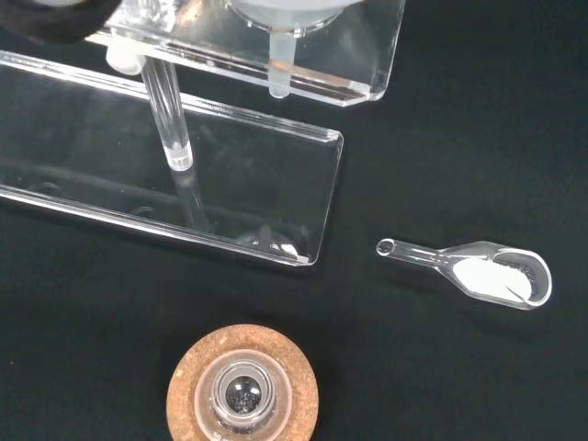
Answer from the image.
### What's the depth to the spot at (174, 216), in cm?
34.9

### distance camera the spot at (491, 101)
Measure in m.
0.398

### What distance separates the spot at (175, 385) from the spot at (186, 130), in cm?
14.2

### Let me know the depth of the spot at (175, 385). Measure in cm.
29.3

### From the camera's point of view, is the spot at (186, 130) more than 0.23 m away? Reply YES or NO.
YES

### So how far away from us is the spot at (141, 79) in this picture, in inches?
15.0

